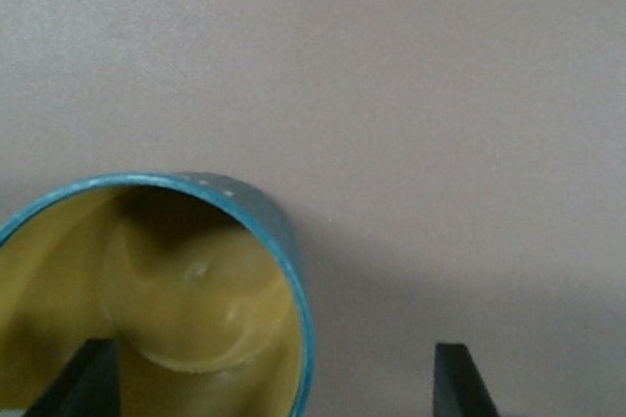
> How far does the camera sit from the cup at (144, 348) in m? No need to be exact. Leave out the unit.
0.24
> is the cup at (144, 348) more right than the gripper fingers
Answer yes or no.
no
